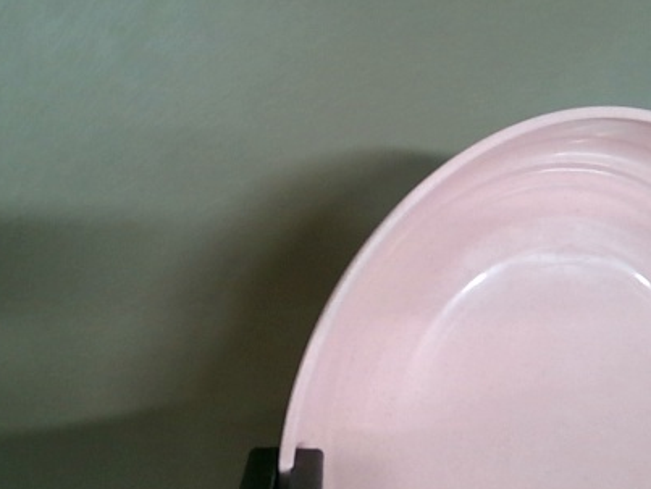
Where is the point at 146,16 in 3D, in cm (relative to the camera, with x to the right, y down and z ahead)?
(-5.5, -6.9, 19.0)

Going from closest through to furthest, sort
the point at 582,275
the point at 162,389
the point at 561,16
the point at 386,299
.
the point at 386,299
the point at 582,275
the point at 162,389
the point at 561,16

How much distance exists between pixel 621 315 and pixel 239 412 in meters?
0.131

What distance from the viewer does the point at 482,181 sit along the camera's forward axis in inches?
6.25

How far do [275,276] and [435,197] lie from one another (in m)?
0.085

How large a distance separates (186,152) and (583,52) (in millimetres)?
185

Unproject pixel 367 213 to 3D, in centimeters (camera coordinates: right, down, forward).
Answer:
(1.6, -1.2, 23.8)

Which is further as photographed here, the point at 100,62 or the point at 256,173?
the point at 256,173

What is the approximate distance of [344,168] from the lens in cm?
23.0

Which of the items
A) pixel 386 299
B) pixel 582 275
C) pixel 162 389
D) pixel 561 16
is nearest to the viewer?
pixel 386 299

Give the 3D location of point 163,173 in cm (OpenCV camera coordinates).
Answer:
(-5.2, -2.3, 20.0)

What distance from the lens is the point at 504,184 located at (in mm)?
162

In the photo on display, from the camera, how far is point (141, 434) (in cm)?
20.9

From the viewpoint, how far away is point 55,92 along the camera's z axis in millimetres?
181

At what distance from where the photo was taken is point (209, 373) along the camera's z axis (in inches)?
8.55

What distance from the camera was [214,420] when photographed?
22.0 centimetres

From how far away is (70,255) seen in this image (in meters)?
0.190

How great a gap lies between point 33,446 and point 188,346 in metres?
0.056

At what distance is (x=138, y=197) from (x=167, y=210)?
0.010 meters

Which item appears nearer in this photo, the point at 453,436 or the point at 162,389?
the point at 453,436

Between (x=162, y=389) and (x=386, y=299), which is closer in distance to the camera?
(x=386, y=299)

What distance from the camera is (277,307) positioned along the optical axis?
22.6 cm

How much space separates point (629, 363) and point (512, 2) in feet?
0.496
